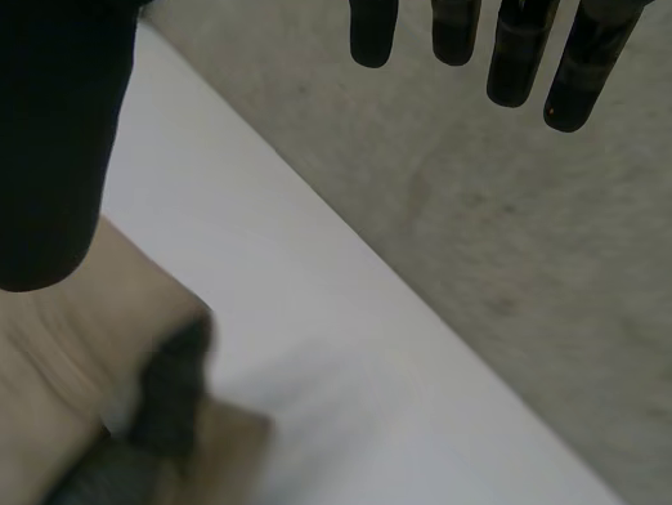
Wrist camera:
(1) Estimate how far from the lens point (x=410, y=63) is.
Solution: 659 mm
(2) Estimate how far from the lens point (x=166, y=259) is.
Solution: 532 mm
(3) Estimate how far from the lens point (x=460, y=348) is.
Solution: 653 mm
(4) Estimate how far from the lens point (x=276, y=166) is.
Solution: 748 mm
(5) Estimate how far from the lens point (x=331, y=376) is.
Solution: 526 mm
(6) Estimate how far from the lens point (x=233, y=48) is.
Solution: 807 mm
